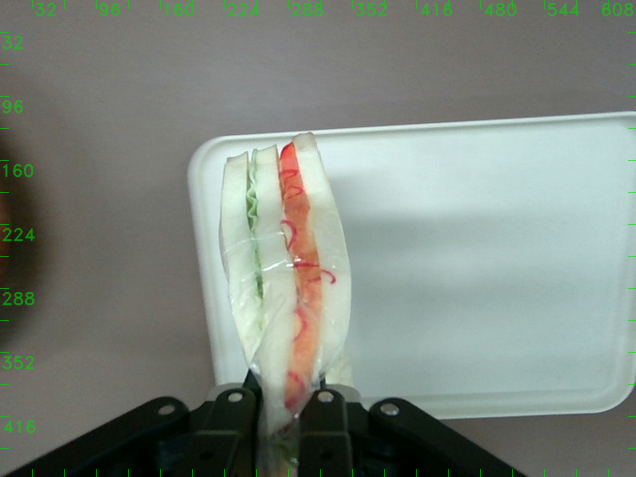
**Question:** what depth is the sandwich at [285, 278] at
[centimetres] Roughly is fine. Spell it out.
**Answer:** fourteen centimetres

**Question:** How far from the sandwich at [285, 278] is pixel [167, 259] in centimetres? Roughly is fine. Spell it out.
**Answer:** twenty-four centimetres

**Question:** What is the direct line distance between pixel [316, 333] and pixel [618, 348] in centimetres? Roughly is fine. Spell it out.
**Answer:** thirty-six centimetres

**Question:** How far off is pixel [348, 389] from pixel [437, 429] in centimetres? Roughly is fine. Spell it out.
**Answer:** three centimetres

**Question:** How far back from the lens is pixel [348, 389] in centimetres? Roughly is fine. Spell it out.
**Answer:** thirteen centimetres

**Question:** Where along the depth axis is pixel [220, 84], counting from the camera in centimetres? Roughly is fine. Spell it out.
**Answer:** thirty-one centimetres

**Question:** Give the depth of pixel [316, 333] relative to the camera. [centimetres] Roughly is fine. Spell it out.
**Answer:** thirteen centimetres

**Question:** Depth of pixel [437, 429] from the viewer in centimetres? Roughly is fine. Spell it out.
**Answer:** ten centimetres

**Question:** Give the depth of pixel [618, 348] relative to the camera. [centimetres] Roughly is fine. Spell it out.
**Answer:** thirty-five centimetres

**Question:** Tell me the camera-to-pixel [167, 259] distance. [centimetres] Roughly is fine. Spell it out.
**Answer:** thirty-four centimetres

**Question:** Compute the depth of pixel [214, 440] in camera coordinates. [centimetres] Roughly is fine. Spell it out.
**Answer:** nine centimetres

